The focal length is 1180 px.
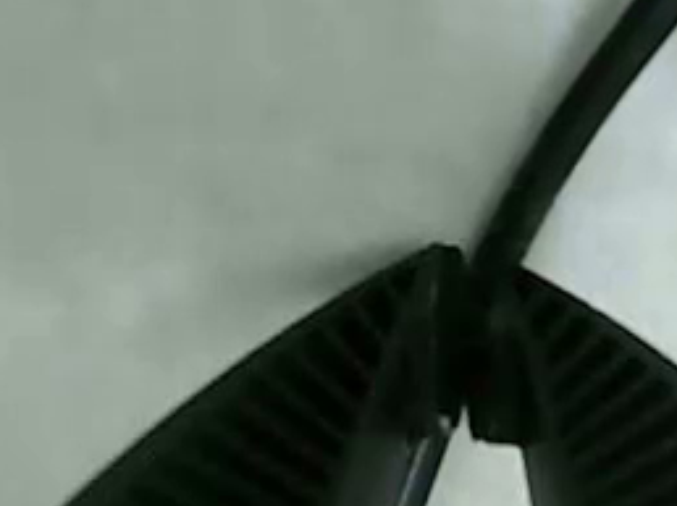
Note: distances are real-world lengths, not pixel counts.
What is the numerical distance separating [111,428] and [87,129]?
35 millimetres

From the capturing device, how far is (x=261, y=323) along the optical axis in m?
0.127

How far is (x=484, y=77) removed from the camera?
113 mm

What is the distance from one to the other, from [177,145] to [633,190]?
4.5cm

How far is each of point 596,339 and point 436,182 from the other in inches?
0.91

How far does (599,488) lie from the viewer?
0.092m

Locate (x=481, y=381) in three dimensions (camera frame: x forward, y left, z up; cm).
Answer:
(12.3, -1.5, -1.3)

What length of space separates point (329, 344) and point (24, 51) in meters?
0.040

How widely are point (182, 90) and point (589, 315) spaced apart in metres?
0.045

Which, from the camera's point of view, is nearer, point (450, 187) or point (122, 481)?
point (122, 481)

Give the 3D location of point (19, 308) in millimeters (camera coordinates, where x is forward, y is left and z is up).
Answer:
(129, 32, -5)

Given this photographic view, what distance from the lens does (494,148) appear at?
116mm

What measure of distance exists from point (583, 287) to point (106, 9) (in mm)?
54

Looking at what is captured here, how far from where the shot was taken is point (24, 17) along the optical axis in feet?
0.377

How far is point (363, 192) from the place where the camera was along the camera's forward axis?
0.120m

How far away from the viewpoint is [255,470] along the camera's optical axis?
0.097 metres

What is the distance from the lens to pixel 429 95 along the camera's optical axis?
114 millimetres

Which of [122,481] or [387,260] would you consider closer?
[122,481]

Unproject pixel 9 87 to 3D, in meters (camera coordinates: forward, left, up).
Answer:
(0.118, 0.031, 0.016)

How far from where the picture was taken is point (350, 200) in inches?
4.73
